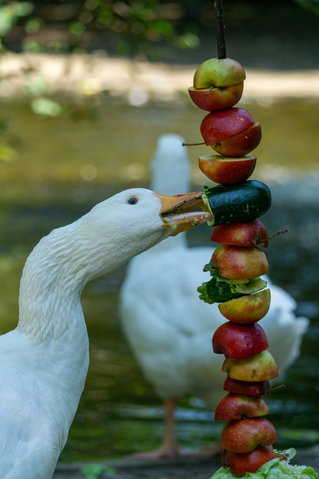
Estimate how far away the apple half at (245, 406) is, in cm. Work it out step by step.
Edge pixels: (215, 410), (268, 410)
Real size ≈ 6.7 cm
Apparent size = 268 - 215 = 53 px
Focal length ≈ 1440 px
Distance from the camera = focal length × real size / apparent size = 1440 × 6.7 / 53 = 182.0 cm
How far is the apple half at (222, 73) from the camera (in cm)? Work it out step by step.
Edge pixels: (193, 76), (244, 70)
Real size ≈ 6.1 cm
Apparent size = √((244 - 193)² + (76 - 70)²) = 51 px
Distance from the camera = focal length × real size / apparent size = 1440 × 6.1 / 51 = 172.2 cm
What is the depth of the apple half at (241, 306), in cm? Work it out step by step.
Edge pixels: (220, 312), (270, 295)
Real size ≈ 6.5 cm
Apparent size = √((270 - 220)² + (312 - 295)²) = 53 px
Distance from the camera = focal length × real size / apparent size = 1440 × 6.5 / 53 = 176.6 cm
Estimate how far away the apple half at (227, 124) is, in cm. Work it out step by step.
Edge pixels: (200, 133), (249, 112)
Real size ≈ 6.4 cm
Apparent size = √((249 - 200)² + (133 - 112)²) = 53 px
Distance from the camera = focal length × real size / apparent size = 1440 × 6.4 / 53 = 173.9 cm
